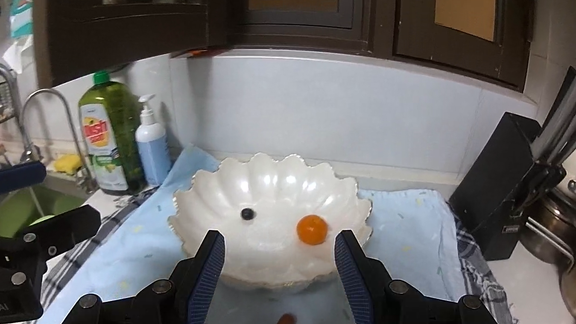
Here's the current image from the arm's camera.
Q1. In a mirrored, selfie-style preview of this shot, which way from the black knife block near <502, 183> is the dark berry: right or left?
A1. right

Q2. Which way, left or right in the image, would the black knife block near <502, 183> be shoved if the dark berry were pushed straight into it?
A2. right

